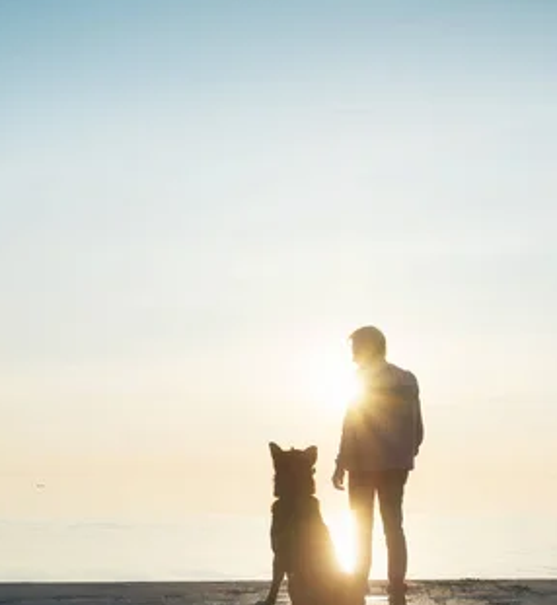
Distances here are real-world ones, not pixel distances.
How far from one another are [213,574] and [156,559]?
3.30 meters

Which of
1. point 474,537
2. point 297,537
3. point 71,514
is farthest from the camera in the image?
point 71,514

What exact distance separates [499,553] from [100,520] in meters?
14.9

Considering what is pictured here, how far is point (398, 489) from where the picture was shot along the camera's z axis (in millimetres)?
10254

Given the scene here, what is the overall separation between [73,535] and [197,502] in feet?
55.3

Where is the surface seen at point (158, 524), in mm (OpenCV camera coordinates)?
(-3268, 6087, 32479)

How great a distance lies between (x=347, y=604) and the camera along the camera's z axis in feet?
28.0

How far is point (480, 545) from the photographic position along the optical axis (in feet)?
82.9

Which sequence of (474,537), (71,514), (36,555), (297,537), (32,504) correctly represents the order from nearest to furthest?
1. (297,537)
2. (36,555)
3. (474,537)
4. (71,514)
5. (32,504)

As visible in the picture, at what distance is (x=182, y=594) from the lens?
35.1 ft

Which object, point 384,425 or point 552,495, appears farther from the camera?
point 552,495

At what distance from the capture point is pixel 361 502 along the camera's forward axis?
10.4 metres

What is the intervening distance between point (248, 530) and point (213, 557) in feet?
26.1

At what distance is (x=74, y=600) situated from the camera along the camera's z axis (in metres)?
10.3

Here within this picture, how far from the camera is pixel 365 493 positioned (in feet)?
33.8

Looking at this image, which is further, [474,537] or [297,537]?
[474,537]

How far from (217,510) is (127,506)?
463 cm

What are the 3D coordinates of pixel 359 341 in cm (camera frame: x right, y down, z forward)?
(70, 34, 1024)

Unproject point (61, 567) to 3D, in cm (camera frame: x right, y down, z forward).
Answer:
(-377, 462, 2074)

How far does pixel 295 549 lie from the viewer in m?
8.94

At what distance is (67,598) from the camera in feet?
34.3

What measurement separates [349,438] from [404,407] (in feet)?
1.79
